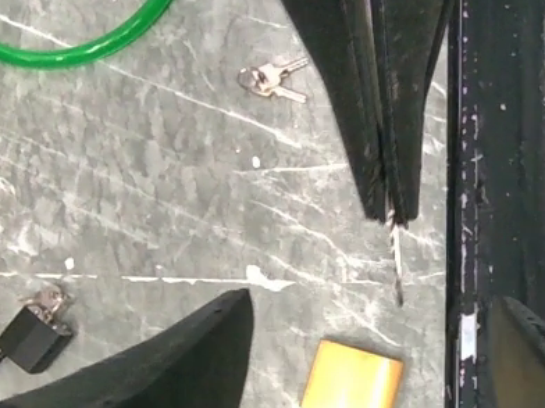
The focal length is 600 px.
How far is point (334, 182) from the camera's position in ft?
1.378

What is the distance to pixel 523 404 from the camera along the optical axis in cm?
10.2

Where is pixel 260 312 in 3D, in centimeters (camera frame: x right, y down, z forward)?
(-0.7, 7.3, 40.5)

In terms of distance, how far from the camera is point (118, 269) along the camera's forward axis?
1.415 ft

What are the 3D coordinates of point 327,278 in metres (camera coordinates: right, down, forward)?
(0.038, 0.050, 0.403)

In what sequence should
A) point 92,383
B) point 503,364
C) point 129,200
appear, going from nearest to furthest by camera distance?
1. point 92,383
2. point 503,364
3. point 129,200

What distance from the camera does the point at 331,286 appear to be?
40.1 centimetres

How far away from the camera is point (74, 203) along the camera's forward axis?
0.450 meters

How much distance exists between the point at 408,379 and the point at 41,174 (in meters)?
0.292

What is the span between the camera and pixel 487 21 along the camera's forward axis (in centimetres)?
43.0

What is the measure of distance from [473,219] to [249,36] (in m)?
0.213

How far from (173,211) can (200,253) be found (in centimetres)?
3.6

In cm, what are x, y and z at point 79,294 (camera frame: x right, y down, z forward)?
(-12.5, 6.2, 43.2)

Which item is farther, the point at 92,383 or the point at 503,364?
the point at 503,364

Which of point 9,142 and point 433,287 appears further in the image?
point 9,142

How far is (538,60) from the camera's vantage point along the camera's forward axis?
414mm

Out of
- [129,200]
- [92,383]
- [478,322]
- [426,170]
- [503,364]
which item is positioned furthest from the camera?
[129,200]

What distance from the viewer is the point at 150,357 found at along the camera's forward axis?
0.104 m

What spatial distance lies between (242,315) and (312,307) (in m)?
0.261

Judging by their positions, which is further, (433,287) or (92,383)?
(433,287)

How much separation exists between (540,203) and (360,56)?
323mm

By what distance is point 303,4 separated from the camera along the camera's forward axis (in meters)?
0.105

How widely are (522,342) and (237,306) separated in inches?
2.47
